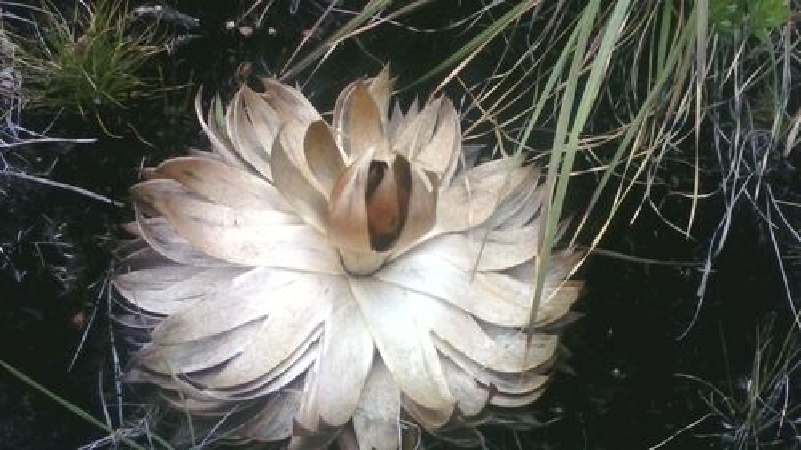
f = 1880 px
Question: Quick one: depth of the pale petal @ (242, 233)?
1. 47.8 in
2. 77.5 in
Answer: 1. 47.8 in

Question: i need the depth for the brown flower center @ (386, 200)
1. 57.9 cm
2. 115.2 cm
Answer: 2. 115.2 cm

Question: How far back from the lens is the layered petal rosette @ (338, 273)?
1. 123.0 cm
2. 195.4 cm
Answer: 1. 123.0 cm

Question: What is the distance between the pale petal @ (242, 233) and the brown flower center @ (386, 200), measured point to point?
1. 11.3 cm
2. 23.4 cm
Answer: 1. 11.3 cm

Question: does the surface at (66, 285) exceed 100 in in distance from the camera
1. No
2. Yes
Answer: 1. No

